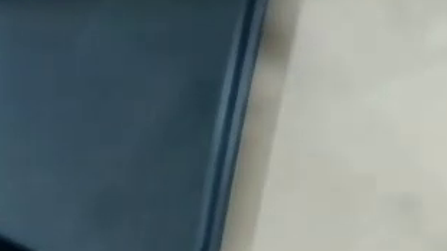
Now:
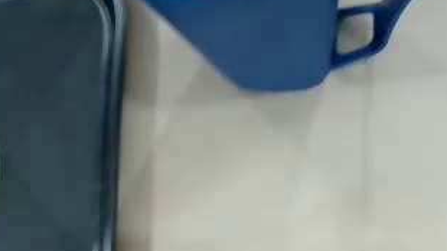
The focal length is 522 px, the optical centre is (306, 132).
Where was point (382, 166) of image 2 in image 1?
out of view
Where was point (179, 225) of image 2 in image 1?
out of view
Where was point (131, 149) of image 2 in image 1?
out of view
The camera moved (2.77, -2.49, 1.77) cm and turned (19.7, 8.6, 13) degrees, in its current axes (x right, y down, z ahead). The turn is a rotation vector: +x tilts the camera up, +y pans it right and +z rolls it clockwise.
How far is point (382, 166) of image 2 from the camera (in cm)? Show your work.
Match in image 1: out of view, so can't triangulate
Depth ≈ 22.8 cm
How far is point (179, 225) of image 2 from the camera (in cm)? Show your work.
Match in image 1: out of view, so can't triangulate
Depth ≈ 23.3 cm
